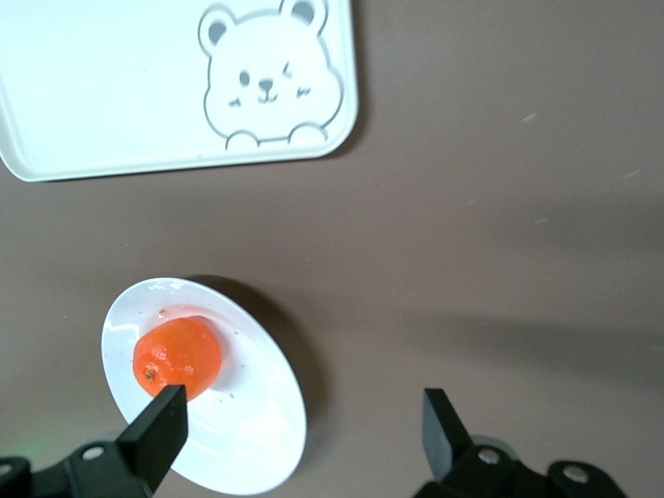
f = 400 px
Does the orange at (178,352) fall inside the right half of the frame?
No.
Turning the photo upside down by spinning it 180 degrees, on which side would the orange at (178,352) appear, left or right?
Right.
